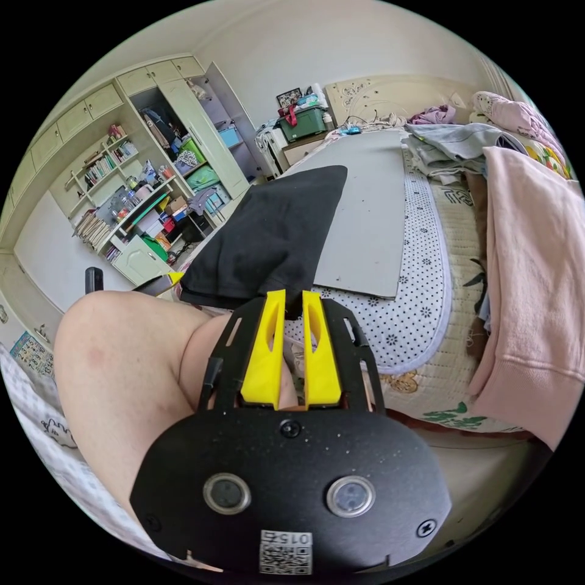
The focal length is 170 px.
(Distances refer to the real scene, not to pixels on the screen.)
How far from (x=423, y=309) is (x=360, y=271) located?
3.63 inches

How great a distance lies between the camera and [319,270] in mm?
242

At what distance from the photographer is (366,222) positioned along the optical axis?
27.0 centimetres

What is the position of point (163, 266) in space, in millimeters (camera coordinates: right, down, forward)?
(-1718, -392, 1864)

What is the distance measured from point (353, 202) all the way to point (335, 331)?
0.341 m

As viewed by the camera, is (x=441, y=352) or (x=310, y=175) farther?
(x=310, y=175)

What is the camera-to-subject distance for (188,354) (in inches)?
8.08

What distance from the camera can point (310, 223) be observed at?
0.277 m

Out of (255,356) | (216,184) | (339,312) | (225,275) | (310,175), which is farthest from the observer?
(216,184)

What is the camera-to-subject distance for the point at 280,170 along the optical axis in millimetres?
2106

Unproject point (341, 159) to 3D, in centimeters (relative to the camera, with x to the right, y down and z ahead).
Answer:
(20.9, -58.9, 58.9)

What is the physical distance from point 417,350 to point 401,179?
424 millimetres

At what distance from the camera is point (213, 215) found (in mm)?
2250

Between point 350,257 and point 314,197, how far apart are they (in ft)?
0.598

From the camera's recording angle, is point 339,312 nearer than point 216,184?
Yes

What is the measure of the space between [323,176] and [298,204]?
0.502 feet

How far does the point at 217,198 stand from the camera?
7.755 feet

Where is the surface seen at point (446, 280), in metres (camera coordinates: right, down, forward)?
(0.191, -0.020, 0.163)

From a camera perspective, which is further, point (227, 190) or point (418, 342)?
point (227, 190)

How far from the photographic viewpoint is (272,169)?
2120 millimetres

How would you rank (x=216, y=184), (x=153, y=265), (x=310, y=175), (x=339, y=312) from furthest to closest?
(x=216, y=184), (x=153, y=265), (x=310, y=175), (x=339, y=312)

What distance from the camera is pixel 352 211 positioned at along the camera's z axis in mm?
304

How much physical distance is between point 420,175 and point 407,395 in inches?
20.24
